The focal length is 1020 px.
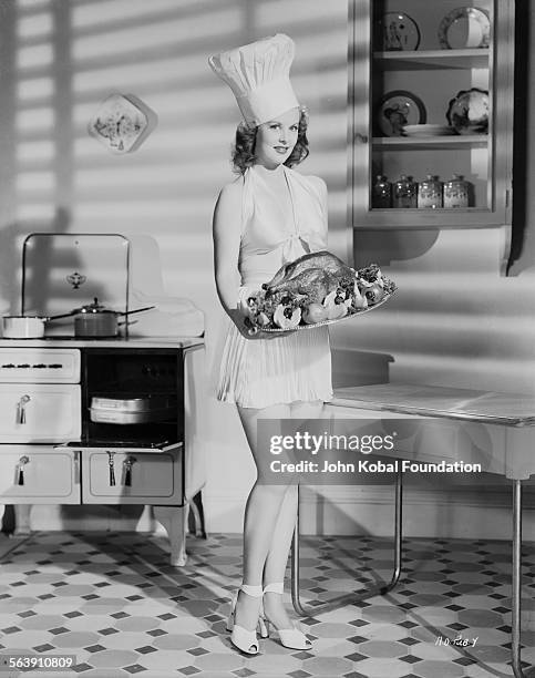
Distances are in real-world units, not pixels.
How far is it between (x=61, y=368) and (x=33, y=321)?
254mm

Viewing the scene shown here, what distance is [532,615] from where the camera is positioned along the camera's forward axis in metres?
3.48

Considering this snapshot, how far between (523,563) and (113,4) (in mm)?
2904

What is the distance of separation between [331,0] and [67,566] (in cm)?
257

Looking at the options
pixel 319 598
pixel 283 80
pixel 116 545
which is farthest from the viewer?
pixel 116 545

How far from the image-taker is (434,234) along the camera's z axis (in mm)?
4344

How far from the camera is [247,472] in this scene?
4.53m

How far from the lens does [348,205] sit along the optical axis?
12.9ft

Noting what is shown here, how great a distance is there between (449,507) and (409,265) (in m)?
1.07

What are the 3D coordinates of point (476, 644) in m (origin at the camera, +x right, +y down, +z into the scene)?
(0.64, 0.94, 3.14)

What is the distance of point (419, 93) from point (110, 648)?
2367mm

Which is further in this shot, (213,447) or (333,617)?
(213,447)

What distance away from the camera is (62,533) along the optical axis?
179 inches

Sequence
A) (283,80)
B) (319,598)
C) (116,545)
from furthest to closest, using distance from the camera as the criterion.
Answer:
(116,545), (319,598), (283,80)

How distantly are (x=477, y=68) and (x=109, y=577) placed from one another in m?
2.40

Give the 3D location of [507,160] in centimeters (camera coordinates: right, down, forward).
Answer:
(89, -67, 381)

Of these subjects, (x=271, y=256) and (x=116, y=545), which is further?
(x=116, y=545)

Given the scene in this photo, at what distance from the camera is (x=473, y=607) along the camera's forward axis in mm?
3496

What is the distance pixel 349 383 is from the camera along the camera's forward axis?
4.45 metres

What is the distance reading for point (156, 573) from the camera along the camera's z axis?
393 centimetres

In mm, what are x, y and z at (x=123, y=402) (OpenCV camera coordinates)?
(-560, 248, 3980)

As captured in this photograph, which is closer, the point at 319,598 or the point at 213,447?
the point at 319,598

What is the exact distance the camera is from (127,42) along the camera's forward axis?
4469 mm
